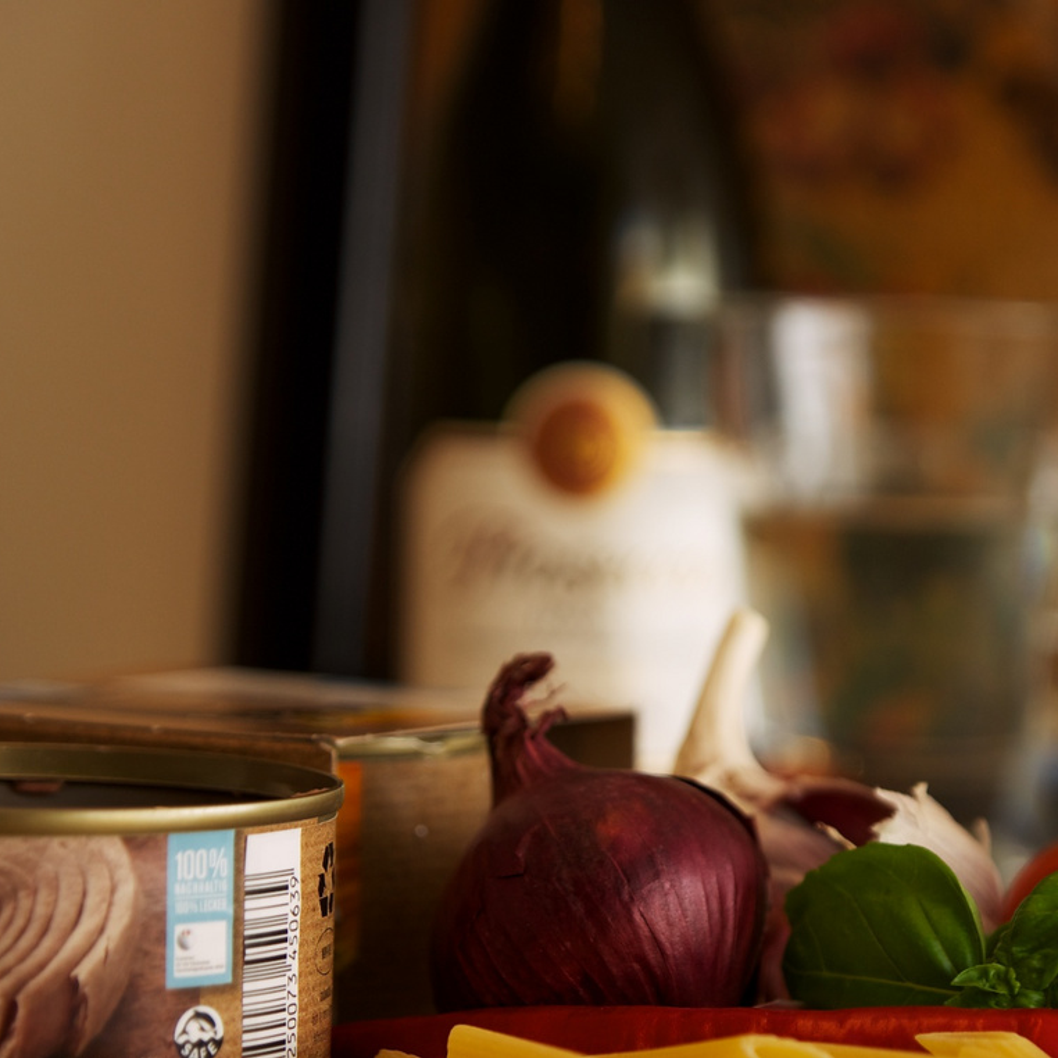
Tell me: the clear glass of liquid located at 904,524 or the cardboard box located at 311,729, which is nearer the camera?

cardboard box

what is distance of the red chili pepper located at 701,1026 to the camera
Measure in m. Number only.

0.434

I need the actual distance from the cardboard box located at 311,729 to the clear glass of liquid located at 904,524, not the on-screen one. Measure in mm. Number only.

265

